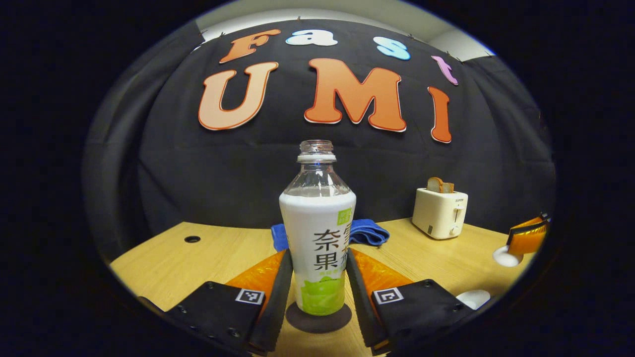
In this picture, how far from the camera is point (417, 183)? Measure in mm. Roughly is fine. 551
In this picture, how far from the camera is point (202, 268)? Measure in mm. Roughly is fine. 227
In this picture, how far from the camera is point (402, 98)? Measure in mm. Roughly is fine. 481
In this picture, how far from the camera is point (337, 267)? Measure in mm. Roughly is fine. 111
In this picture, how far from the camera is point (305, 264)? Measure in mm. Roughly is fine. 108
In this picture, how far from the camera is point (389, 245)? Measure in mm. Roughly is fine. 386
